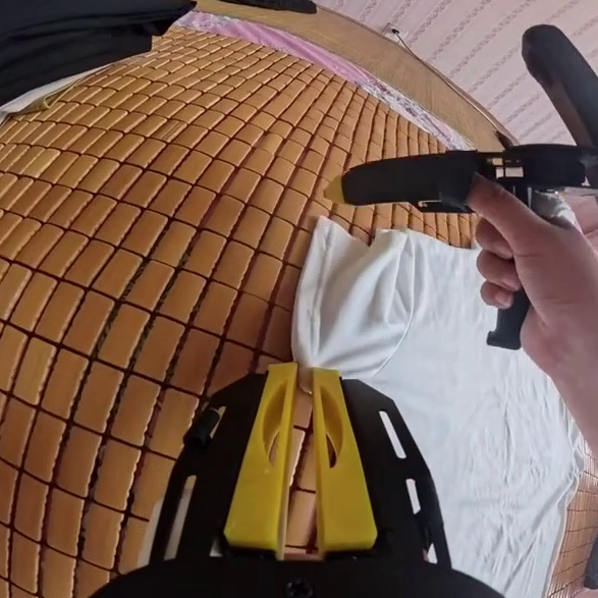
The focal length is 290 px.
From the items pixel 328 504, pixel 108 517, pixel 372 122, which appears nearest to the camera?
pixel 328 504

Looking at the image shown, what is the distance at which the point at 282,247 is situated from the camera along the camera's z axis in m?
0.25

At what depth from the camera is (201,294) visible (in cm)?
20.5

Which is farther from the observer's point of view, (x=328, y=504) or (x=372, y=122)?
(x=372, y=122)

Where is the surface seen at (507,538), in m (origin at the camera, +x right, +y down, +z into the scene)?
(0.262, 0.277, 0.207)

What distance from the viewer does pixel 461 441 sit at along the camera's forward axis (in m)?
0.24

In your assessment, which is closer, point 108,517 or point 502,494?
point 108,517

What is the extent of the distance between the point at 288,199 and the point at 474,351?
0.27 metres

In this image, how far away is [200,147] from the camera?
0.27 metres

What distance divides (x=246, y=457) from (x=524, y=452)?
409 millimetres

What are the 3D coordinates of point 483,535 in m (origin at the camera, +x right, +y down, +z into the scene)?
(0.206, 0.246, 0.199)

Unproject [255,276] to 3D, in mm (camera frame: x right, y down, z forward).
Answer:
(-34, -18, 228)

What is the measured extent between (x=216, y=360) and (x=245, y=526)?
0.465ft

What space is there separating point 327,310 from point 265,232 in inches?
3.42

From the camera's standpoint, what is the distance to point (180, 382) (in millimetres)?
170

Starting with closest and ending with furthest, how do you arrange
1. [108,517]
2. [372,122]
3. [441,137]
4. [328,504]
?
[328,504] → [108,517] → [372,122] → [441,137]

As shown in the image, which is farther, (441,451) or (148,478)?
(441,451)

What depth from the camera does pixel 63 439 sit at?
0.417ft

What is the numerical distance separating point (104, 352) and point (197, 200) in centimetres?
14.8

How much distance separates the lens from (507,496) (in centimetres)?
23.3

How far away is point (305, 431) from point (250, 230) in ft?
0.56

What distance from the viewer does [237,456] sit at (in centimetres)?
7.1

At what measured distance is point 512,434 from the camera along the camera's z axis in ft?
0.91
